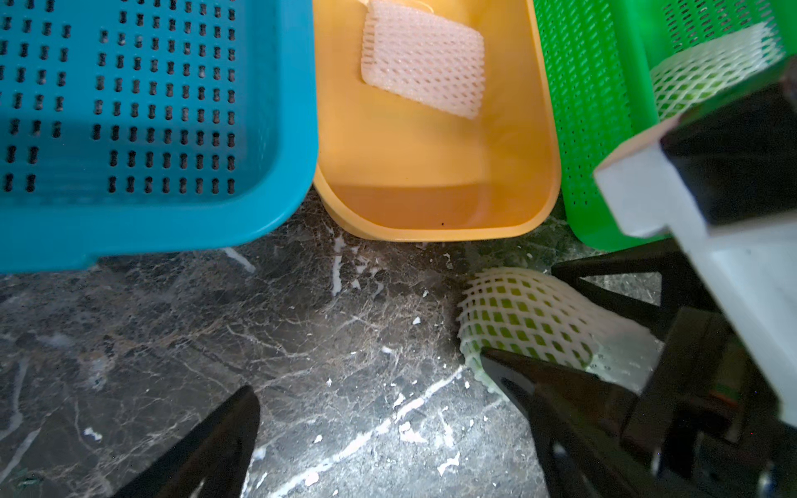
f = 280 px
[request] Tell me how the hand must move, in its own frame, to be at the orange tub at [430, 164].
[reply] 0.032 m right; 0.038 m up; 0.168 m forward
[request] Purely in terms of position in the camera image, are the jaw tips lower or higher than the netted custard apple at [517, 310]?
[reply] lower
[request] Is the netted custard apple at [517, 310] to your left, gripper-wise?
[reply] no
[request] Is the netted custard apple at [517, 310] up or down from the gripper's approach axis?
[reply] down
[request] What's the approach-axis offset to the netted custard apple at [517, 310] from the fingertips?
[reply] 0.075 m
